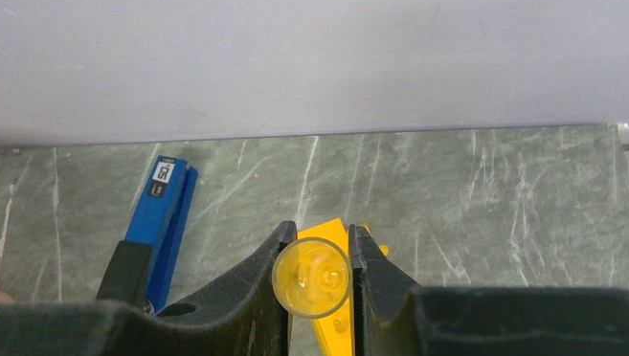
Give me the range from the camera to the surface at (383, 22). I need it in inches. 10.6 inches.
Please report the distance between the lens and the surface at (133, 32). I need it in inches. 10.5 inches.
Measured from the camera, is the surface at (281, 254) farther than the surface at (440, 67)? No.
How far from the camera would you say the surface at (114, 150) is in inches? 15.6 inches.
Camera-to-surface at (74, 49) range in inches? 10.9 inches.
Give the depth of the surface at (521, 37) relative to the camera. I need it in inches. 11.4 inches.
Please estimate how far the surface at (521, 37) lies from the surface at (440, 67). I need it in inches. 2.4 inches.
